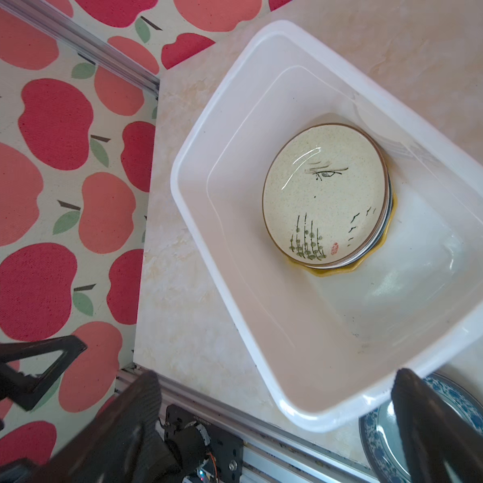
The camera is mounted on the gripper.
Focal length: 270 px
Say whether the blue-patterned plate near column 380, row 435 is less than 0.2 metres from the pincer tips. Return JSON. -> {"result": false}
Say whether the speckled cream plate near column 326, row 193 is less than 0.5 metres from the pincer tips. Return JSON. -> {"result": true}
